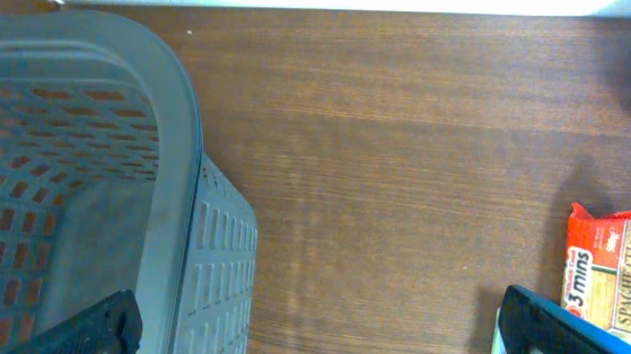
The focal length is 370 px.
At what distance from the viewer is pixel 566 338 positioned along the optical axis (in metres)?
0.069

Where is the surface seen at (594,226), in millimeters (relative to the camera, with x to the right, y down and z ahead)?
(277, 49, 354)

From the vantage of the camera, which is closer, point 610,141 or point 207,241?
point 207,241

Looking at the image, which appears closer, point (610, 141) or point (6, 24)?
point (6, 24)

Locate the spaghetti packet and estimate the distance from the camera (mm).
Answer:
[627, 280], 324 mm

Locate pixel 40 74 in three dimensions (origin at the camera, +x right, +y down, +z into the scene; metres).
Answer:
(-0.154, -0.057, 0.206)

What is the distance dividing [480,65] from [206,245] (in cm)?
38.9

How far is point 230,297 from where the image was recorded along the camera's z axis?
30.5cm

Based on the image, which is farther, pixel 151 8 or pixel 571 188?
pixel 151 8

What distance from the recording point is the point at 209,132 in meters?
0.470

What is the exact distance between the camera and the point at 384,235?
16.25 inches

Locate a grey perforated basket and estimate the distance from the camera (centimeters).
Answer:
(131,144), 32.3 centimeters

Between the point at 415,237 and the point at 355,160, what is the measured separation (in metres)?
0.113

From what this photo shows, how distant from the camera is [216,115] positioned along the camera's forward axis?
47.4 cm

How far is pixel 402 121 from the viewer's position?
441 mm

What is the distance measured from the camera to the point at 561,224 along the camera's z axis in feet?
1.282

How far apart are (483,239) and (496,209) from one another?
37mm

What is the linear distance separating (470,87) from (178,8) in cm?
40.9

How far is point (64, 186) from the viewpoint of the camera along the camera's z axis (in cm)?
41.6
